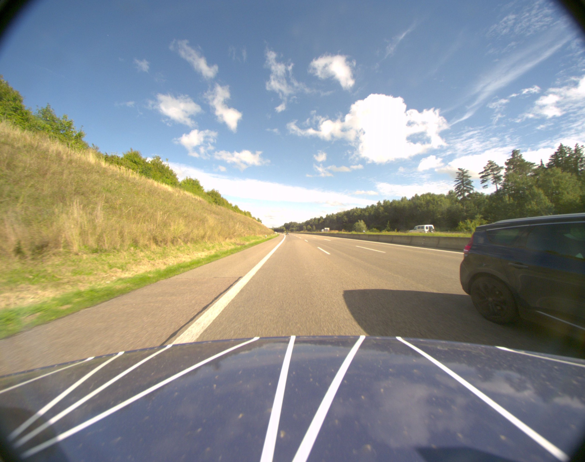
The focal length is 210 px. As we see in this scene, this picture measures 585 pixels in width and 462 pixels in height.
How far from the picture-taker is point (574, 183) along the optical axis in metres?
48.7

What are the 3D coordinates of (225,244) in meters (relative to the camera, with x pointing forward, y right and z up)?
(23.51, -7.77, -1.31)

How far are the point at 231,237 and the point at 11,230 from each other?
2098 cm

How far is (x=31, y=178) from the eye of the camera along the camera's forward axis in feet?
36.2

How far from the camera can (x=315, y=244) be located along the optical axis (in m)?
23.7

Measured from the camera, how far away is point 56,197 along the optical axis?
10427 millimetres

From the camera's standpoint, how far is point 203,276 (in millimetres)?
8139

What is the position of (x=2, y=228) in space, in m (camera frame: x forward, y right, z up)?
(6.35, -9.02, 0.14)

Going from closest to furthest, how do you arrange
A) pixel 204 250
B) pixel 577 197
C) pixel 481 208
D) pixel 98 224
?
pixel 98 224 < pixel 204 250 < pixel 577 197 < pixel 481 208

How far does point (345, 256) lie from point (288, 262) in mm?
3730

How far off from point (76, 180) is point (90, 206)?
3726mm

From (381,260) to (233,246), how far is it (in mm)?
17983

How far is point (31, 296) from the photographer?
18.3 ft

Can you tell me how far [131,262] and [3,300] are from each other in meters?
4.76

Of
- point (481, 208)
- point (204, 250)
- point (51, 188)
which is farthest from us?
point (481, 208)

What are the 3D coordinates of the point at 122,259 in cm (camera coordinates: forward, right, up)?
(961, -799, -123)

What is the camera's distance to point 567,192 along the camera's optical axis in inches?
1866

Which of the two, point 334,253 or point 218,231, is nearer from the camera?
point 334,253

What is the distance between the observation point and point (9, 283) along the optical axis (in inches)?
220

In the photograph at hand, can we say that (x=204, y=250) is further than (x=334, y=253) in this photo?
Yes

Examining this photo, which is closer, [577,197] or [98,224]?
[98,224]

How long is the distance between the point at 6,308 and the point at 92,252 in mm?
4054

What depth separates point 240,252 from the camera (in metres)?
17.4
